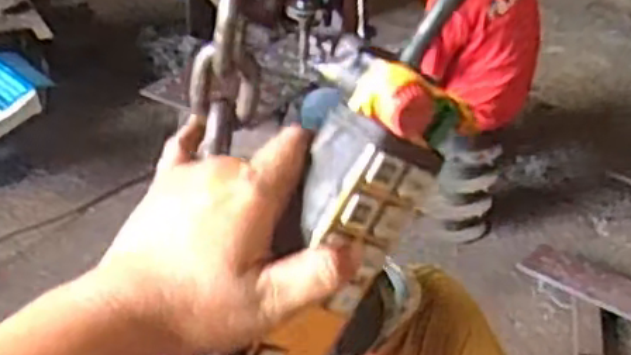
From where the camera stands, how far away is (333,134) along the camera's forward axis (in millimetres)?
425

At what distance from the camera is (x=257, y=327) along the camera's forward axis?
1.321 feet

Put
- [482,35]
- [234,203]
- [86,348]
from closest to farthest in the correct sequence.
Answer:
[86,348]
[234,203]
[482,35]

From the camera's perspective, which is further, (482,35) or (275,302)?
(482,35)

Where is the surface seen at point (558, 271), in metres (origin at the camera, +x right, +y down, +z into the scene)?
(0.786, 0.304, 2.870)

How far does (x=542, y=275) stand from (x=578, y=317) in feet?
0.686

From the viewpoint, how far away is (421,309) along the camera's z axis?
142.1 cm

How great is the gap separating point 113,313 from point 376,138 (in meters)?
0.140

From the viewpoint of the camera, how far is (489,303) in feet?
8.894

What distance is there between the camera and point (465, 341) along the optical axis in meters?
1.395

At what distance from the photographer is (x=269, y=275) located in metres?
0.397

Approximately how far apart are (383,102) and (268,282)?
0.096 meters

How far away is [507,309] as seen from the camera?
2.713 meters

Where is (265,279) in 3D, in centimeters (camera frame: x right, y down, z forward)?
(-2.2, 4.6, 39.7)

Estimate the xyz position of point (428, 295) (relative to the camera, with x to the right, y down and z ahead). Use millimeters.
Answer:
(180, 186, 1400)

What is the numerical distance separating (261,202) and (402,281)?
2.992ft

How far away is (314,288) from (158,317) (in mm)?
70

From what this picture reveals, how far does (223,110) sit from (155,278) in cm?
10.6

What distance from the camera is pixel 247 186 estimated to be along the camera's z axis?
413 millimetres

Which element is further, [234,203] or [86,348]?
[234,203]

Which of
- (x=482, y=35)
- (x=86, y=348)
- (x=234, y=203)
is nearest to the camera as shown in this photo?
(x=86, y=348)

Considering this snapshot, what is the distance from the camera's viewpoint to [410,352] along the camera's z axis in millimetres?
1454
